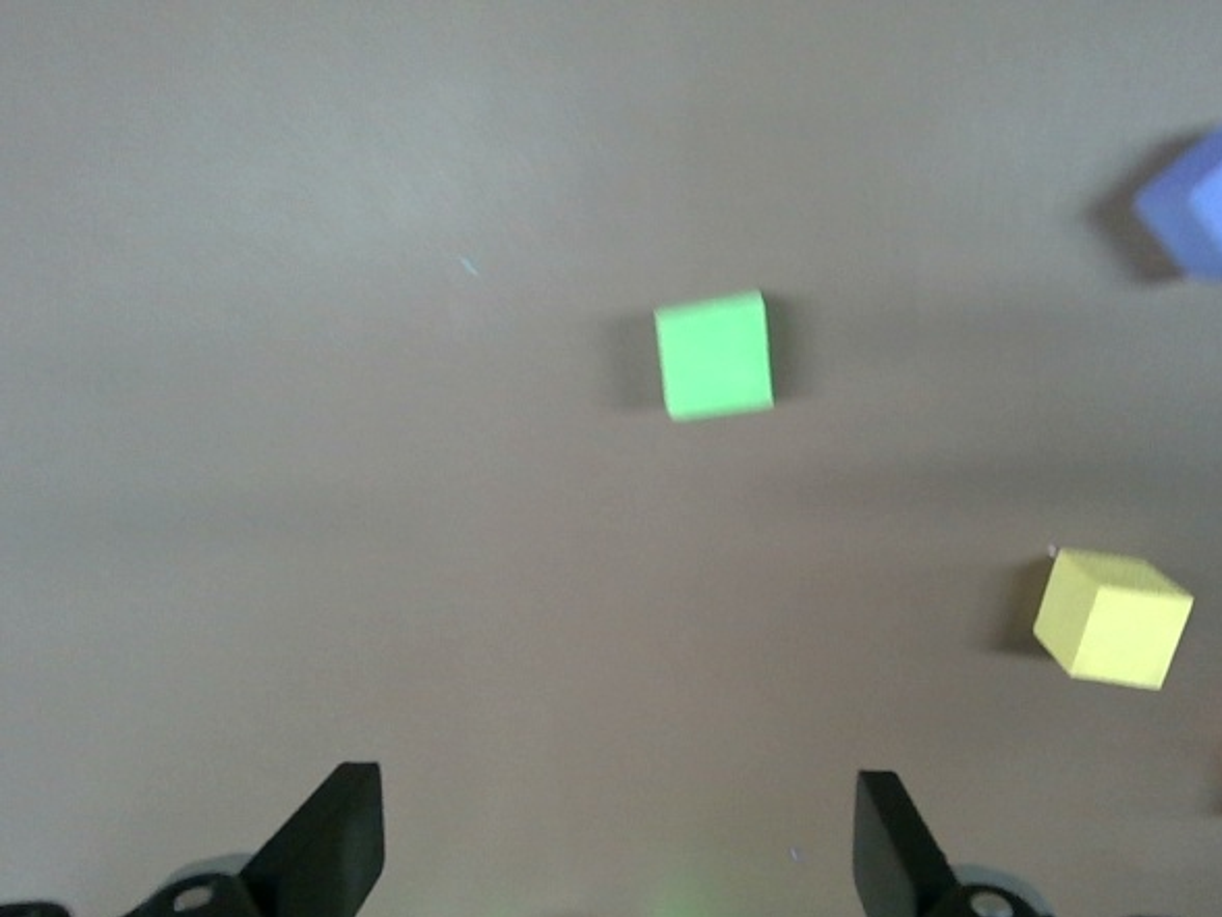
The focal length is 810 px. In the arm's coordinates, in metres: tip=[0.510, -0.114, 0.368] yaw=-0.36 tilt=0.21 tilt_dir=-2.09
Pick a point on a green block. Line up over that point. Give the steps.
Green block: pixel (712, 341)
Going straight down, the gripper lands at: (674, 432)
Offset right in the picture ≈ 0.024 m
Offset up in the picture ≈ 0.065 m
Picture right, in the arm's axes = (cos(yaw), sin(yaw)) = (cos(-0.36), sin(-0.36)) = (0.936, -0.352)
Picture up, in the arm's axes = (-sin(yaw), cos(yaw)) = (0.352, 0.936)
Move = offset right * picture right + offset up * picture up = 0.024 * (0.936, -0.352) + 0.065 * (0.352, 0.936) = (0.045, 0.052) m
Goal = tip + move = (0.510, -0.114) + (0.045, 0.052) = (0.555, -0.062) m
Distance to move = sqrt(0.045^2 + 0.052^2) = 0.069 m
Already lined up (within 0.02 m)? 0.069 >= 0.02, so no
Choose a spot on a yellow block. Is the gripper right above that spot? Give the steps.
Yellow block: pixel (1113, 613)
Going straight down, the gripper lands at: (674, 432)
Offset right in the picture ≈ 0.269 m
Offset up in the picture ≈ -0.102 m
Picture right, in the arm's axes = (cos(yaw), sin(yaw)) = (cos(-0.36), sin(-0.36)) = (0.936, -0.352)
Picture up, in the arm's axes = (-sin(yaw), cos(yaw)) = (0.352, 0.936)
Move = offset right * picture right + offset up * picture up = 0.269 * (0.936, -0.352) + (-0.102) * (0.352, 0.936) = (0.216, -0.190) m
Goal = tip + move = (0.510, -0.114) + (0.216, -0.190) = (0.726, -0.304) m
Distance to move = sqrt(0.216^2 + (-0.190)^2) = 0.288 m
Lined up (within 0.02 m)? 0.288 >= 0.02, so no
